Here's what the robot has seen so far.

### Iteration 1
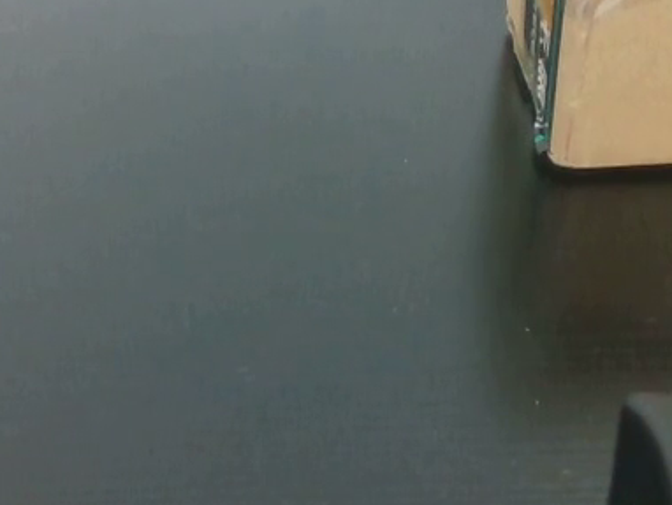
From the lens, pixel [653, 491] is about 0.098 meters away.
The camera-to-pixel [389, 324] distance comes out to 0.299 meters.
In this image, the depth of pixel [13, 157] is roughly 0.366 meters.
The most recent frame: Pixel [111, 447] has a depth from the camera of 0.268 meters.

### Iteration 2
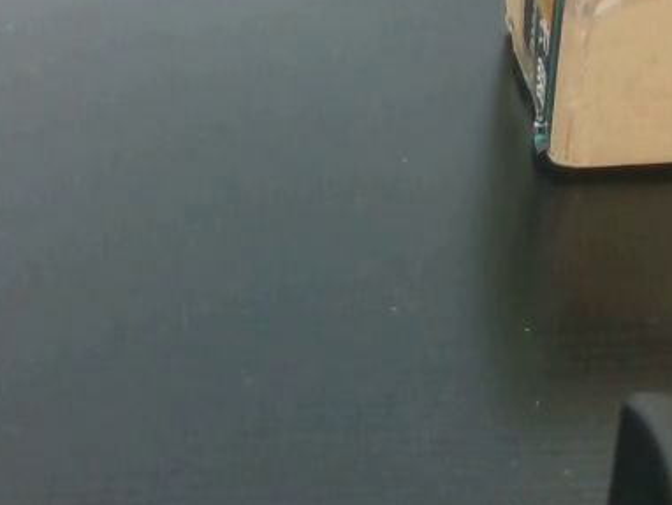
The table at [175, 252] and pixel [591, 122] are 0.135 meters apart.
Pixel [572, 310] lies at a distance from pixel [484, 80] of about 0.122 meters.

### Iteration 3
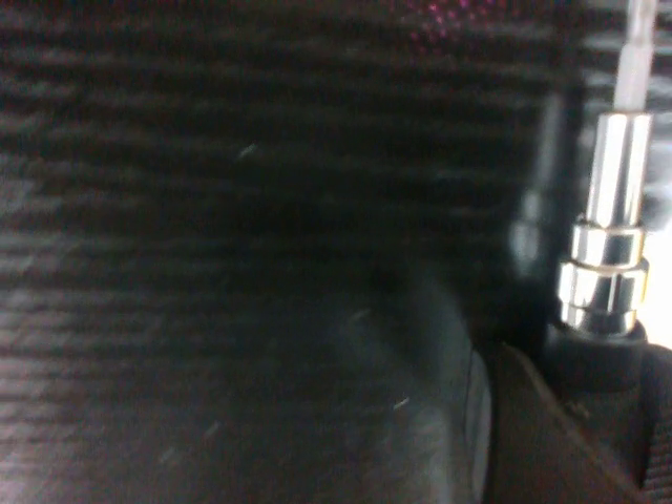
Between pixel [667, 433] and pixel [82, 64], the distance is 0.099 meters.
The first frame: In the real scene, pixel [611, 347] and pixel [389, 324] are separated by 0.059 meters, point to point.
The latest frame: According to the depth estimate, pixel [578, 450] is 0.077 meters from the camera.
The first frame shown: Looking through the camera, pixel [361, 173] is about 0.353 meters away.
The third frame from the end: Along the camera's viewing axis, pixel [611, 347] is 0.290 meters out.
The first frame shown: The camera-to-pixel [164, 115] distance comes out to 0.383 meters.
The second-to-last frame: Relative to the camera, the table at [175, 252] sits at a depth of 0.324 meters.
